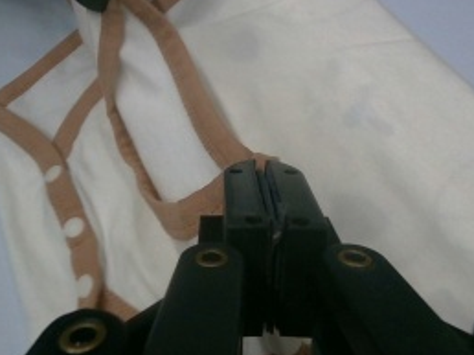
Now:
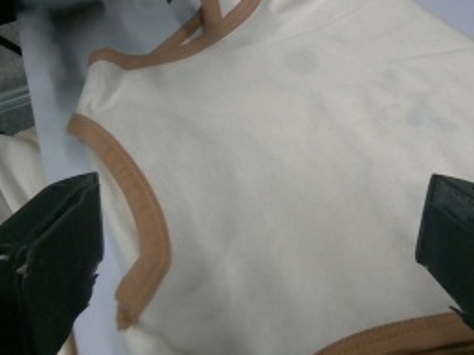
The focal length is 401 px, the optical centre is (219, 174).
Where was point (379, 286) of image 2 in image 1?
hidden
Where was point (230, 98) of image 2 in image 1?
[161, 89]
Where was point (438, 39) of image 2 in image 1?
[386, 26]
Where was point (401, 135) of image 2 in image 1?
[335, 138]
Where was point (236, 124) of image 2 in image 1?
[165, 120]
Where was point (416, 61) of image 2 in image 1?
[360, 52]
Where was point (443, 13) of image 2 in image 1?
out of view
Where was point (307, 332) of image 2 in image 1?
out of view
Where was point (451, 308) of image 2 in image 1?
hidden
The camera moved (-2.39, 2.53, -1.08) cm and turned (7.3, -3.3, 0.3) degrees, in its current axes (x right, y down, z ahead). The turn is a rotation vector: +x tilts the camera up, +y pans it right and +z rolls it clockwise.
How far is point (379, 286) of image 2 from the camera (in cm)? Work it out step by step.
In image 1: hidden, so can't triangulate
Depth ~ 15.1 cm
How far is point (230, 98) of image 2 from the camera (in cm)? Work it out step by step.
In image 1: (161, 89)
Lens distortion: small
With the camera's turn undone = (161, 89) rotated by (-7.3, 3.3, -0.3) degrees = (185, 142)
Shift in x = 185 - 230 = -45 px
Pixels from centre = 185 - 219 = -34 px
Depth = (focal length * move right - pixels from centre * move ahead) / shift = (401 * (-2.39) - (-34) * (-1.08)) / (-45) = (-958.39 - 36.72) / (-45) = -995.11 / (-45) = 22.1 cm
